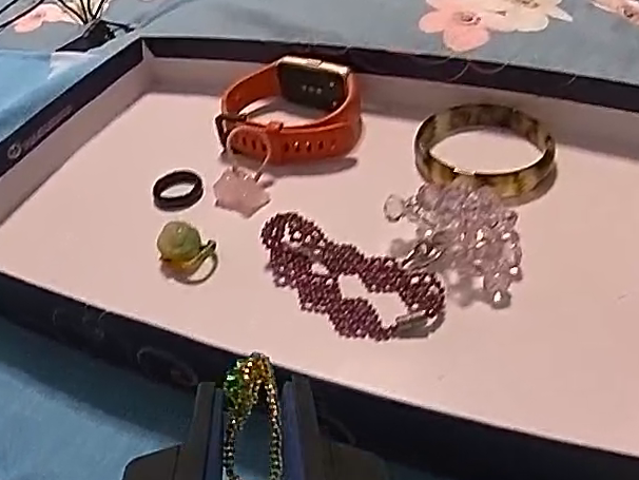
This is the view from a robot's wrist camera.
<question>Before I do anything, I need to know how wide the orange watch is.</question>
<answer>66 millimetres</answer>
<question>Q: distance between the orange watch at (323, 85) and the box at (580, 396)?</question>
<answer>192 millimetres</answer>
